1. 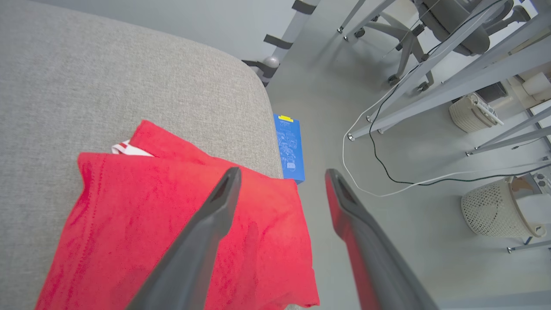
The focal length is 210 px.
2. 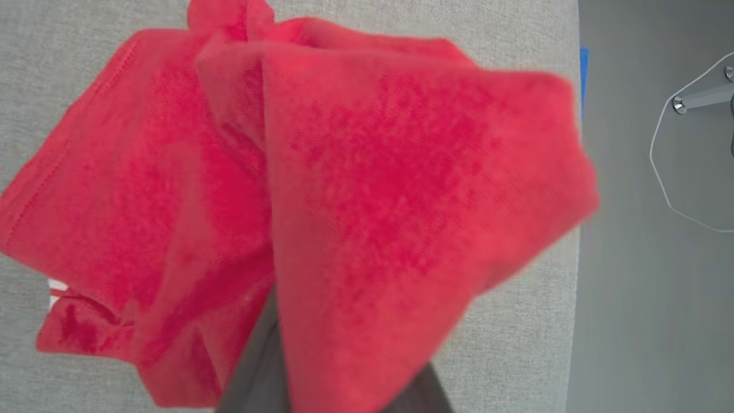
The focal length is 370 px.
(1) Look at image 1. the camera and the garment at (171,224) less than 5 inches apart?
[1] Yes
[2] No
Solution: 2
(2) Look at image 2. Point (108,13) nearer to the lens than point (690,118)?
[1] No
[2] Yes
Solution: 2
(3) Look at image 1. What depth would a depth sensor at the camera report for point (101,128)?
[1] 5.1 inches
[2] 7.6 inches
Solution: 2
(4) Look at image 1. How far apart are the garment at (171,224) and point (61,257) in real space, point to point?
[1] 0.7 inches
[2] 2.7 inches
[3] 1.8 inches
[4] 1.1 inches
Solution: 2
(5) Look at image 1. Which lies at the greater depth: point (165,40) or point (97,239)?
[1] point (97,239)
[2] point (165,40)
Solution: 2
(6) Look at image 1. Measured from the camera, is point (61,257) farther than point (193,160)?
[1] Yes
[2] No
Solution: 2
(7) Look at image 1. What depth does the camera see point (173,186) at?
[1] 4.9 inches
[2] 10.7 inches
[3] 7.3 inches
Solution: 3
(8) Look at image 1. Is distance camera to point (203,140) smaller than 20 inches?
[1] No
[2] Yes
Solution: 2
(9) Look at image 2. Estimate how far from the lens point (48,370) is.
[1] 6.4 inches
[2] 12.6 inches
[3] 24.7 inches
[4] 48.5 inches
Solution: 1
